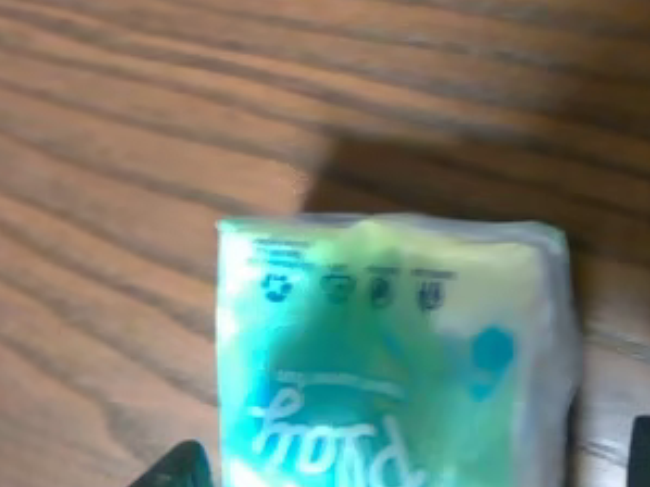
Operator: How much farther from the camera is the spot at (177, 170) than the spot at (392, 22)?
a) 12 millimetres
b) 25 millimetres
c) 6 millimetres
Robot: b) 25 millimetres
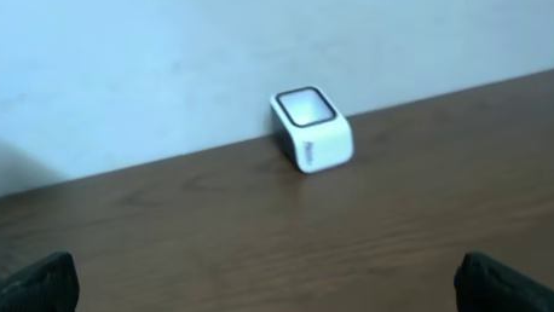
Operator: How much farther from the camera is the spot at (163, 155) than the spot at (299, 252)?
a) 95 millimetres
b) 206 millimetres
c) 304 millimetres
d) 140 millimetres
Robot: b) 206 millimetres
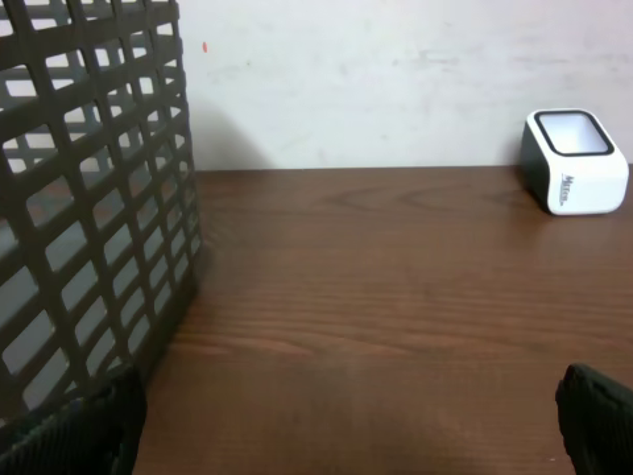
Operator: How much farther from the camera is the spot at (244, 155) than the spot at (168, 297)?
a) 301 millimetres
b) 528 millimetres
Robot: a) 301 millimetres
